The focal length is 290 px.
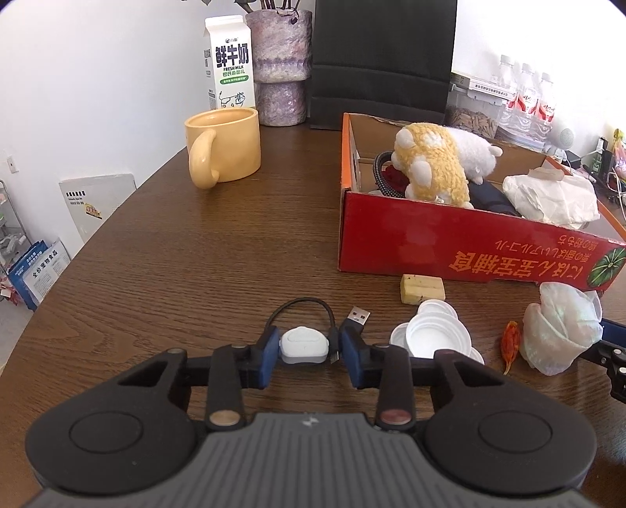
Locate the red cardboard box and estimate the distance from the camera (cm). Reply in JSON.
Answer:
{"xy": [469, 254], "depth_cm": 19.6}

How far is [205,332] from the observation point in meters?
0.182

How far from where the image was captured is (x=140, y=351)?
0.546 feet

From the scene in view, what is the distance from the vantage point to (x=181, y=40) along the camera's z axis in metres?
0.490

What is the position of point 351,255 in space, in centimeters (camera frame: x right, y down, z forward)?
(2.9, -0.4, 21.2)

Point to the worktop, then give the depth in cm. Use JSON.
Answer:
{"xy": [195, 250], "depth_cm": 24.6}

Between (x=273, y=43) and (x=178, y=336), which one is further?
(x=273, y=43)

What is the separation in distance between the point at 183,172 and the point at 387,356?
381 millimetres

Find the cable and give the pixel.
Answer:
(333, 335)

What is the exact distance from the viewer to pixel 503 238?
0.593 feet

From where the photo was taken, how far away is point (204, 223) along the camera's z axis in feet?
0.909

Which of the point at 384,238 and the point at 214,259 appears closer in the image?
the point at 384,238

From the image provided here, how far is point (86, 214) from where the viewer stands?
2.830 feet

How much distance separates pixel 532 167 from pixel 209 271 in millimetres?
466

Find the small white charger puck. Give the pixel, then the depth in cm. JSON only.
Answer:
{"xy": [304, 345], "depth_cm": 14.6}

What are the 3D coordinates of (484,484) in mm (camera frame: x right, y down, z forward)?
(31, 40, 34)

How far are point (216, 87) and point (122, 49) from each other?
1.418ft

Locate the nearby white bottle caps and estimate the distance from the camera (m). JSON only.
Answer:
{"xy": [434, 335], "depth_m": 0.152}

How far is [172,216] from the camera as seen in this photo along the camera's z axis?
0.942 ft

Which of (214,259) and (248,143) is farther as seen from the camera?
(248,143)

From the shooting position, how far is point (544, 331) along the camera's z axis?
136 millimetres

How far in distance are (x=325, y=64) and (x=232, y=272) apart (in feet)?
1.401
